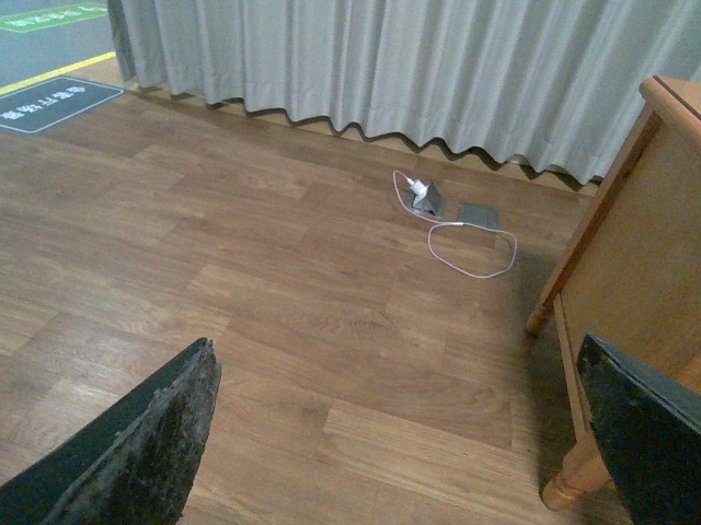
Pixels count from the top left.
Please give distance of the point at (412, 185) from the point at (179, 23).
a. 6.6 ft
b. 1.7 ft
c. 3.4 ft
c
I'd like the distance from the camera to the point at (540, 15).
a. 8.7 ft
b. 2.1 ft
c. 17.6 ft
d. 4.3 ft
d
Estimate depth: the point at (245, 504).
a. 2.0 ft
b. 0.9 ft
a
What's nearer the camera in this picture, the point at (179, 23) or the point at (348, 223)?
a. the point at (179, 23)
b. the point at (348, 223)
b
